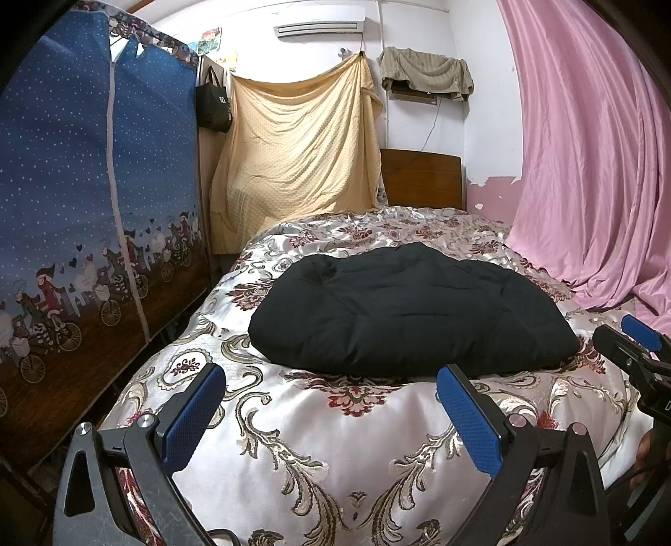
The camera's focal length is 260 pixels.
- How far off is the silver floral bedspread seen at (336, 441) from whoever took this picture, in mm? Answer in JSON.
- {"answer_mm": 170}
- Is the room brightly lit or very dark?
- Fairly brightly lit
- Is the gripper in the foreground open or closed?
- The gripper is open, with its two blue-padded jaws apart.
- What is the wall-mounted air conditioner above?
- It is above the yellow cloth hanging at the back of the room.
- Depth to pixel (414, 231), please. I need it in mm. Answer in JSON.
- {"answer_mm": 1117}
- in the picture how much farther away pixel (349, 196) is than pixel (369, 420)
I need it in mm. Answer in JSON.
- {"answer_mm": 1438}
